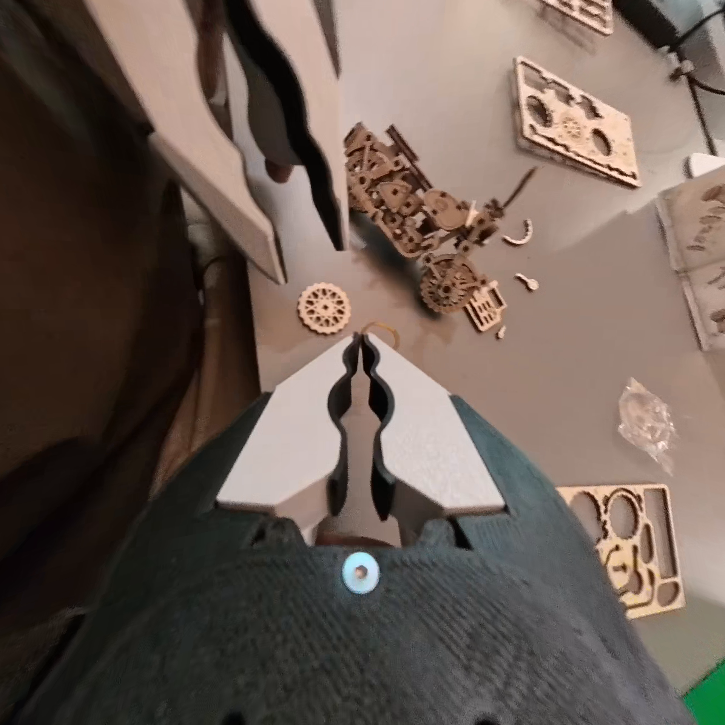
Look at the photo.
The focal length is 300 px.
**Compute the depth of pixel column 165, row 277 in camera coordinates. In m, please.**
0.168 meters

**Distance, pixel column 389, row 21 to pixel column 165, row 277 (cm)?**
27.8 centimeters

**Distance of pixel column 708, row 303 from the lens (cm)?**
30.8 centimeters

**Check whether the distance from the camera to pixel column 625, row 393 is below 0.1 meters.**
No

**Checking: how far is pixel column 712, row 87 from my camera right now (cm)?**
43.1 centimeters

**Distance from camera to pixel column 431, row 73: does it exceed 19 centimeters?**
Yes

